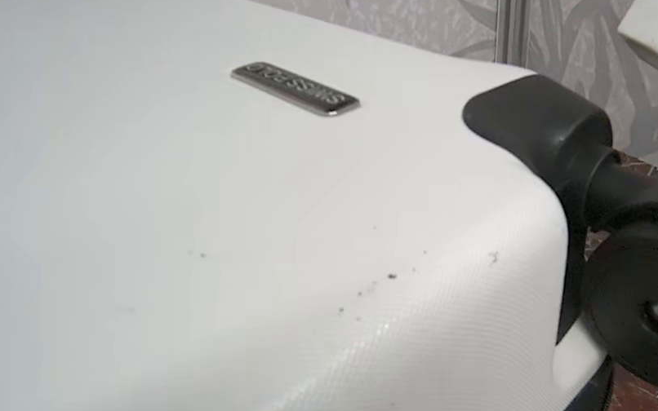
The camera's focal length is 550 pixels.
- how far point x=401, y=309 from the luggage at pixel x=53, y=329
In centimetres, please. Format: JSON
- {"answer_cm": 6.3}
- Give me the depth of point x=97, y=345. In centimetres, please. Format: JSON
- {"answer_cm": 10.5}
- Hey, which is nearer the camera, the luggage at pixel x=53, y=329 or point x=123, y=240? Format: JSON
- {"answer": "luggage at pixel x=53, y=329"}
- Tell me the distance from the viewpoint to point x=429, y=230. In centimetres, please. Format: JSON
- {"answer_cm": 13.0}
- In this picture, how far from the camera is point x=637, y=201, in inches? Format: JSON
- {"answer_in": 6.6}
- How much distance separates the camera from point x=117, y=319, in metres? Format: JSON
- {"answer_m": 0.111}
